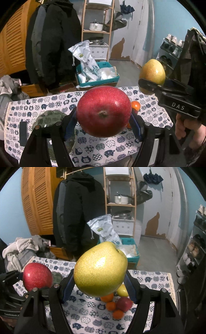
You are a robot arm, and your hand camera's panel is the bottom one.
State how much farther from the camera the counter at pixel (83, 312) is than the point at (117, 266).
Around 19.7 centimetres.
What depth does the camera see the yellow pear at pixel (100, 269) at?
Around 7.6 centimetres.
Which one is less deep in the scene, the point at (86, 317) or the point at (59, 206)?
The point at (86, 317).
please estimate depth for the point at (106, 263)
Around 7.7 centimetres.
Quick one: depth of the point at (65, 207)?
Around 54.5 centimetres.
